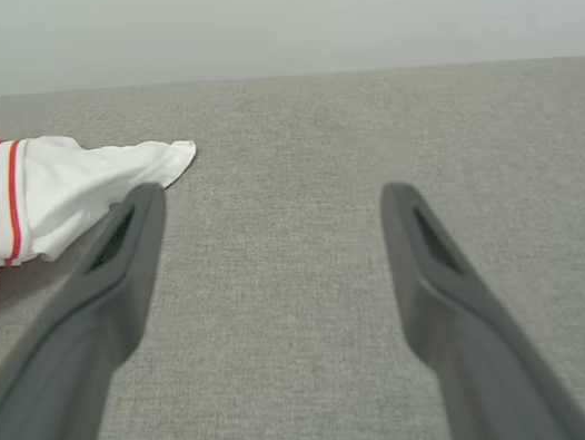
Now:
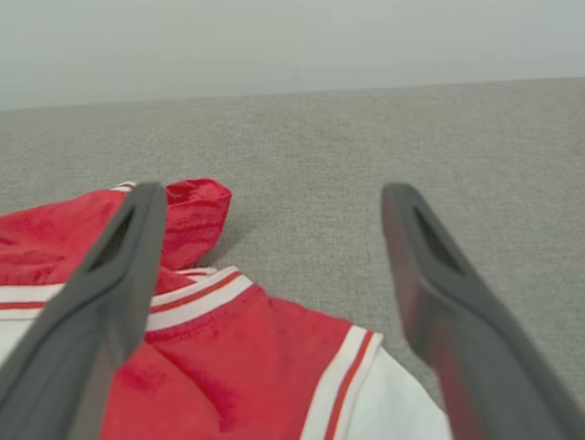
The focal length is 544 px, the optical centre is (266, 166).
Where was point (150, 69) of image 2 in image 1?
[131, 51]
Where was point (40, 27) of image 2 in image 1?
[11, 7]
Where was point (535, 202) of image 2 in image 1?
[554, 198]
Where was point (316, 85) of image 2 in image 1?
[309, 66]
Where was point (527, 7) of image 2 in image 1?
out of view
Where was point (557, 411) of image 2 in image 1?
on the gripper
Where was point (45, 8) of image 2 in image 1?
out of view
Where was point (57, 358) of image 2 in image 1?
on the gripper
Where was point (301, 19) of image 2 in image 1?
out of view
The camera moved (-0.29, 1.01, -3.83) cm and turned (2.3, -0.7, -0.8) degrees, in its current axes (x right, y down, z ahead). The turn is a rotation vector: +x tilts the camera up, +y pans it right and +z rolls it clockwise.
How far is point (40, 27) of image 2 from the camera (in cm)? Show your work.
Match in image 1: (11, 7)
Lens distortion: small
Without the rotation = (11, 7) rotated by (-2.3, 0.7, 0.8) degrees = (24, 28)
Disparity in x = 24 - 40 = -16 px
Pixels from centre = 24 - 266 = -242 px
Depth = (focal length * move right - pixels from centre * move ahead) / disparity = (544 * (-0.29) - (-242) * (-3.83)) / (-16) = (-157.76 - 926.86) / (-16) = -1084.62 / (-16) = 67.8 cm
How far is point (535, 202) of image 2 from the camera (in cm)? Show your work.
Match in image 1: (554, 198)
Lens distortion: small
Without the rotation = (554, 198) rotated by (-2.3, 0.7, 0.8) degrees = (563, 224)
Disparity in x = 563 - 535 = 28 px
Pixels from centre = 563 - 266 = 297 px
Depth = (focal length * move right - pixels from centre * move ahead) / disparity = (544 * (-0.29) - 297 * (-3.83)) / 28 = (-157.76 - (-1137.51)) / 28 = 979.75 / 28 = 35.0 cm
